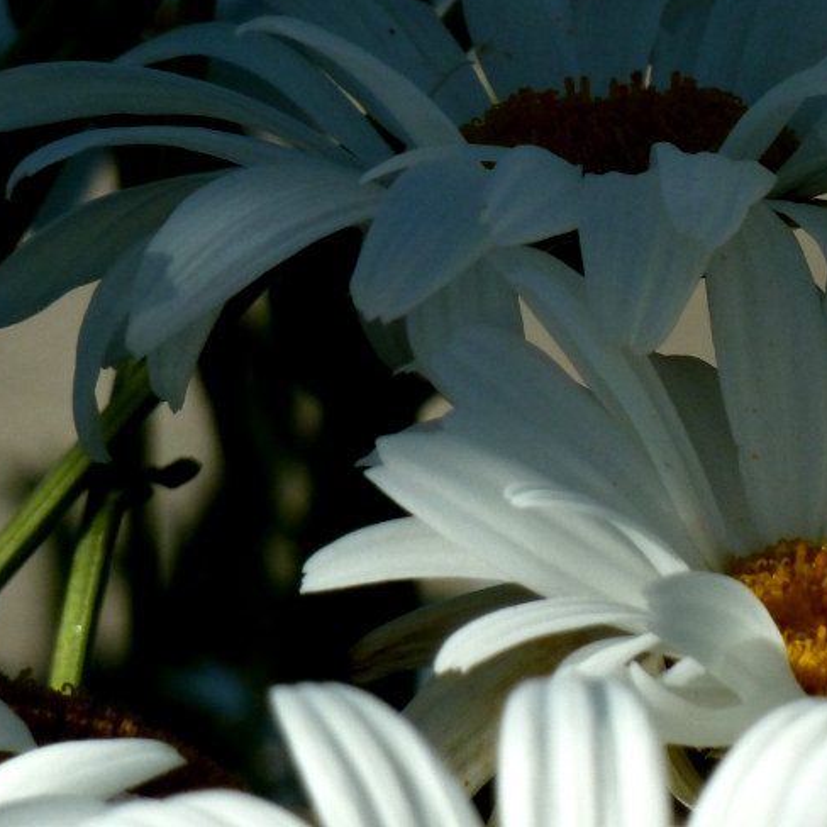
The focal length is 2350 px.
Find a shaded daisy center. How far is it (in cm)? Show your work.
Location: (617, 122)
Opposite edges: (468, 122), (797, 139)
Span in the image = sqrt((797 - 468)^2 + (139 - 122)^2) = 329 px
Real span: about 2.8 cm
Depth = focal length * real span / span in the image = 2350 * 2.8 / 329 = 20.0 cm
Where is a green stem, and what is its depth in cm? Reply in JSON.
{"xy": [60, 487], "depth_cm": 18.1}
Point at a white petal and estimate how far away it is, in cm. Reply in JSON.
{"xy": [119, 95], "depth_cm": 17.5}
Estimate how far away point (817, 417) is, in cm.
16.8
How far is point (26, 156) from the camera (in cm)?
17.5
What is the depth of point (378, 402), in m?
0.196
